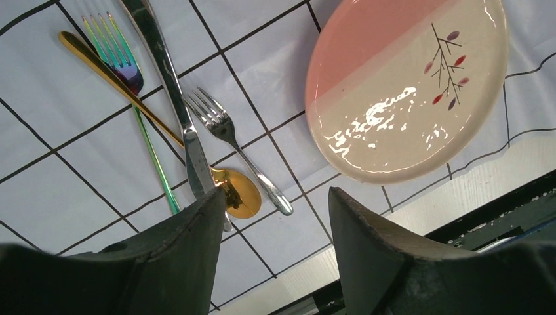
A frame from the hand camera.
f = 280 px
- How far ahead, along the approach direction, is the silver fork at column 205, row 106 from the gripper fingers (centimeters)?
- 10.9 cm
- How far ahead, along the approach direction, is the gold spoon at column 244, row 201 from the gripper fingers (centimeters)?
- 6.1 cm
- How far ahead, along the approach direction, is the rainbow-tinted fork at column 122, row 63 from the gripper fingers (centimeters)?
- 11.4 cm
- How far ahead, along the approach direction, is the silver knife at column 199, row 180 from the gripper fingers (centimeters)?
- 7.0 cm
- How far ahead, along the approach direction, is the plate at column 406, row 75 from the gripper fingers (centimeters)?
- 14.9 cm
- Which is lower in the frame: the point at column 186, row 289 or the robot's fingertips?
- the point at column 186, row 289
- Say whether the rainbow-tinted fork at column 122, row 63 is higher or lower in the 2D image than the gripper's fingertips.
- higher
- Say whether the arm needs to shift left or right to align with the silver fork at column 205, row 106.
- left
